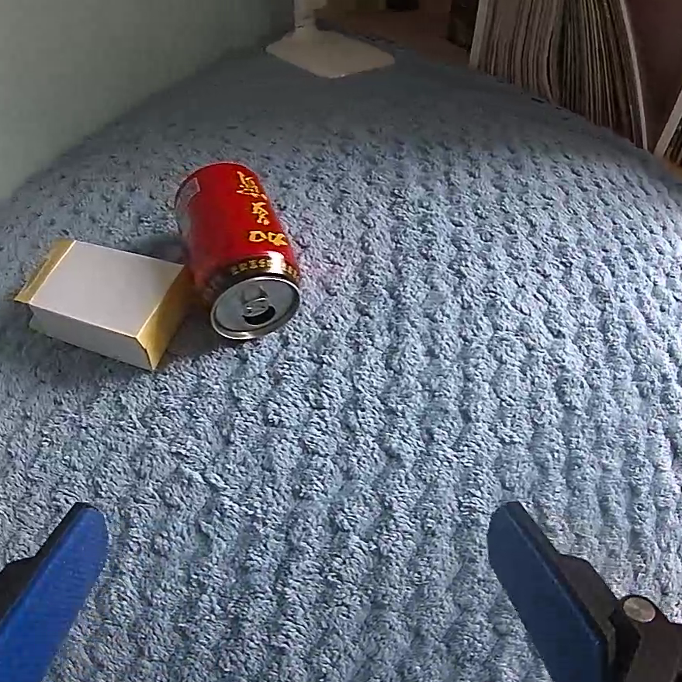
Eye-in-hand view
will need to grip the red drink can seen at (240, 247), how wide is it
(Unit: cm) 5.6
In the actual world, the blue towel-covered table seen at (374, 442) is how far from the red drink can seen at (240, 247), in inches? 4.8
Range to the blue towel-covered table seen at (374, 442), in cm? 23.5
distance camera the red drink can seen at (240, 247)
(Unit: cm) 23.8
